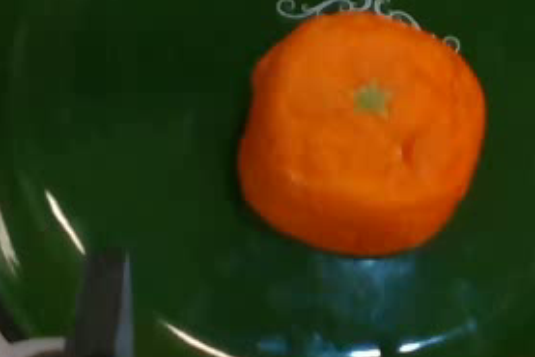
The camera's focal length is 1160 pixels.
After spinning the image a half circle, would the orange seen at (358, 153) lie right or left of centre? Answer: left
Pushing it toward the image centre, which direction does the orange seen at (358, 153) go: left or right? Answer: left
